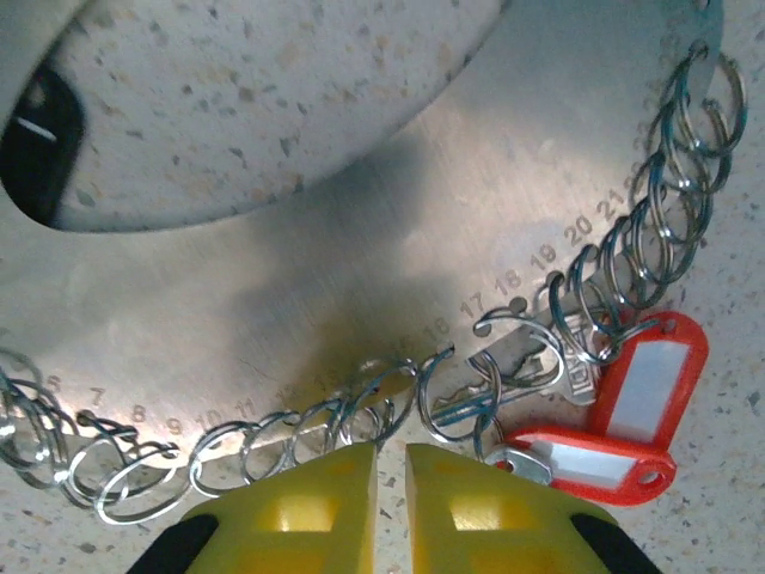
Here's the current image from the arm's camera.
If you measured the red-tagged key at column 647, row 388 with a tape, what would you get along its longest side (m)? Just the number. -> 0.035
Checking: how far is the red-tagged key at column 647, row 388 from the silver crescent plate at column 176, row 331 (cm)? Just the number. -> 11.6
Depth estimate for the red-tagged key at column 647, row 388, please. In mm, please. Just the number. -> 117
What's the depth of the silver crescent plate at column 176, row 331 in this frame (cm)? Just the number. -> 10.7
